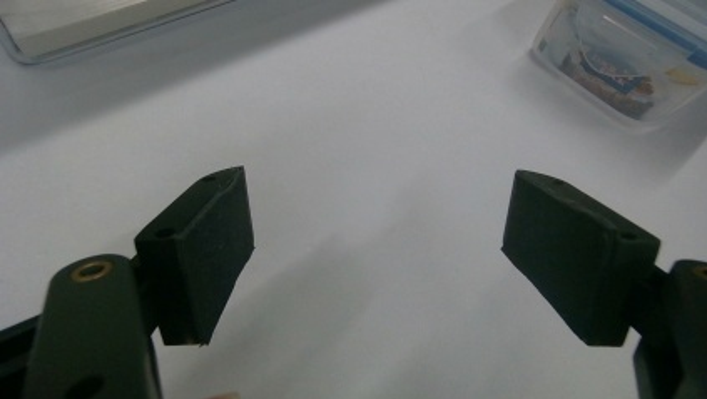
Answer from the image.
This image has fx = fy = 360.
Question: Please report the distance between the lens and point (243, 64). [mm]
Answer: 186 millimetres

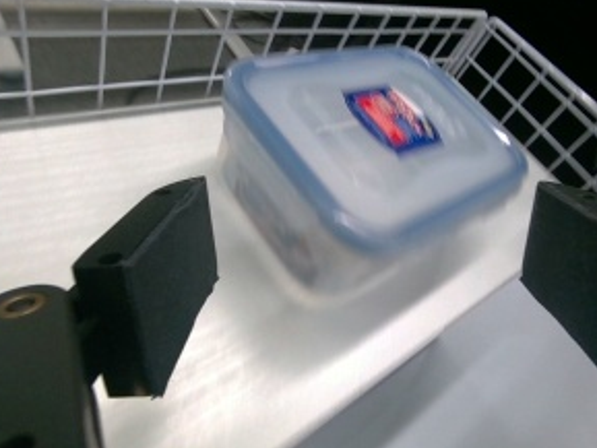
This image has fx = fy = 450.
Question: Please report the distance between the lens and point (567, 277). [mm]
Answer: 89 millimetres

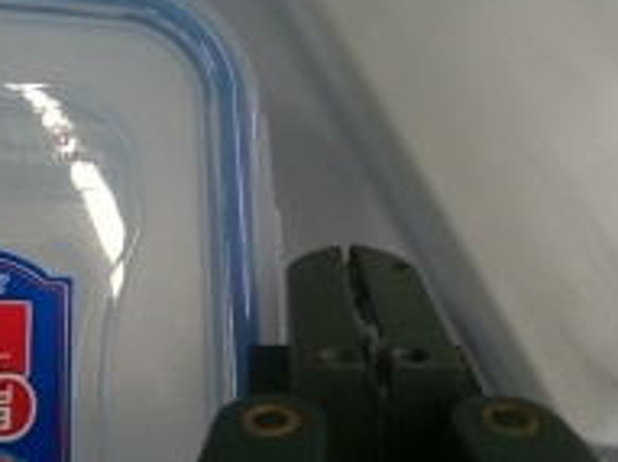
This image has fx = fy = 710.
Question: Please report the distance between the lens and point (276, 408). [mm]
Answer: 72 millimetres

